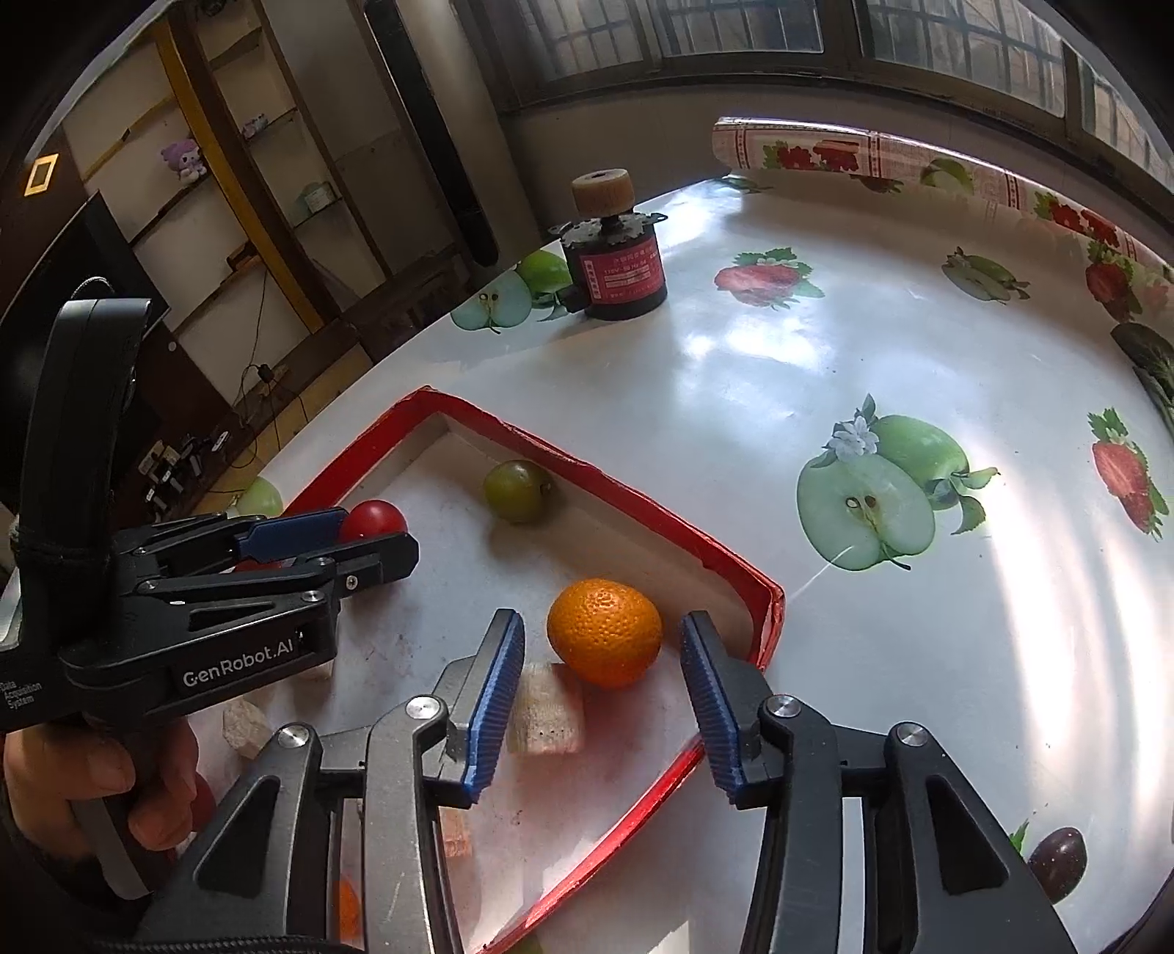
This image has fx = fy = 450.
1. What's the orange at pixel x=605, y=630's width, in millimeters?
33 millimeters
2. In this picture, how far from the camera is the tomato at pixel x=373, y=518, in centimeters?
17.3 centimeters
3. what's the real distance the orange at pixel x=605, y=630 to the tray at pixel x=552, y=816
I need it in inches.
2.6 inches
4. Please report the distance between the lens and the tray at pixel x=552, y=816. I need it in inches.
4.6 inches
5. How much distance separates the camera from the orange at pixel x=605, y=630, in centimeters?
11.8 centimeters
